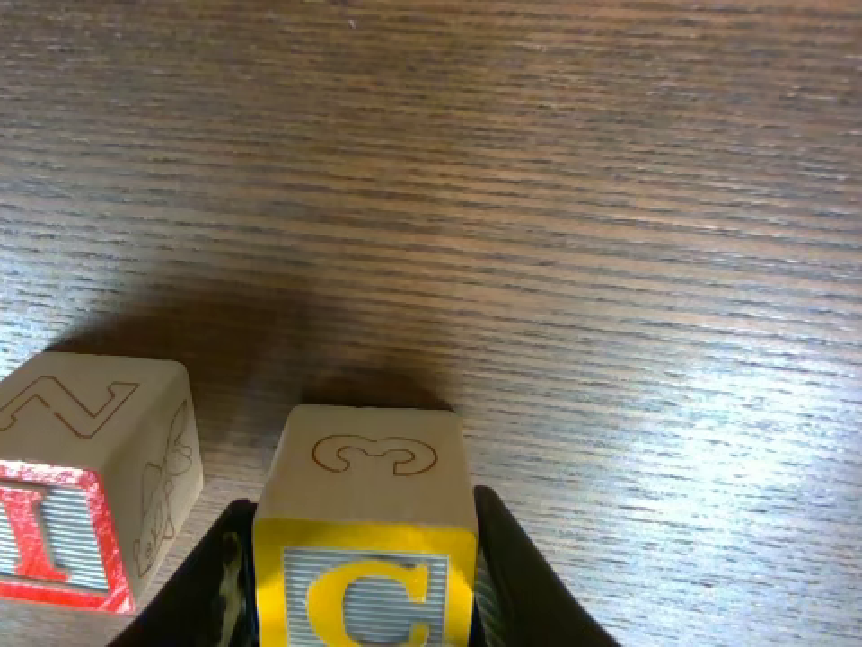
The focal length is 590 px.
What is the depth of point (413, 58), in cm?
7.9
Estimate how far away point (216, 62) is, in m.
0.083
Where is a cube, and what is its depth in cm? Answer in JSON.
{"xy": [63, 477], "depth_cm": 8.1}
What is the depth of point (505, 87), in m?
0.079
